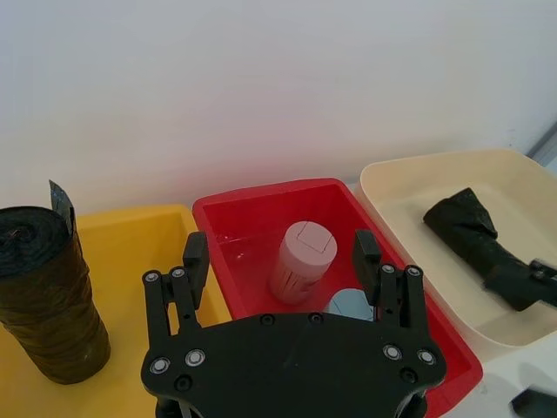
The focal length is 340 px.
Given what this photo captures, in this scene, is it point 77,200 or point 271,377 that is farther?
point 77,200

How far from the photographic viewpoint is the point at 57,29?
9.27 inches

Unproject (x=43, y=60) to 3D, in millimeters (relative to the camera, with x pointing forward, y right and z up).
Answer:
(243, -168, 108)

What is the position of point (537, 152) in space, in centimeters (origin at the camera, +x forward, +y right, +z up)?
(79.5, 60.9, 13.5)

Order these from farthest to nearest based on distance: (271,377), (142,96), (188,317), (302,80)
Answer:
(302,80)
(142,96)
(188,317)
(271,377)

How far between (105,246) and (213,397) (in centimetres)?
26.3

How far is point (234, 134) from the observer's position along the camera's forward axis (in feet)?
1.23

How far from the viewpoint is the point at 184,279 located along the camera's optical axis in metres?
0.15

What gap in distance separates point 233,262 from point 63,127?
211 millimetres

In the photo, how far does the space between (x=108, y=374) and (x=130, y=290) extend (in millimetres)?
79

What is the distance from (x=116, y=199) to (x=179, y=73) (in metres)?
0.14

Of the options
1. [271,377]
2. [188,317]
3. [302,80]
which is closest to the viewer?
[271,377]

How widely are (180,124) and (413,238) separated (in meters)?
0.37

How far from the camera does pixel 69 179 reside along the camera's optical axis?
1.024ft

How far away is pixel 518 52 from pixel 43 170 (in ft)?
2.13

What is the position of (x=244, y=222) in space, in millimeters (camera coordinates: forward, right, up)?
(401, -38, -14)

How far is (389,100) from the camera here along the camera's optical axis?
471 mm

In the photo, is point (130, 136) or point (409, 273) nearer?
point (409, 273)

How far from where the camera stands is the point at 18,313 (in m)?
0.17

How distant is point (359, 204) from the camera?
0.42 m

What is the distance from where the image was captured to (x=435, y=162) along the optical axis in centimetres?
52.5

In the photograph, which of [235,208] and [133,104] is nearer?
[133,104]

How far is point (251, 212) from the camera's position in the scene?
39.5cm
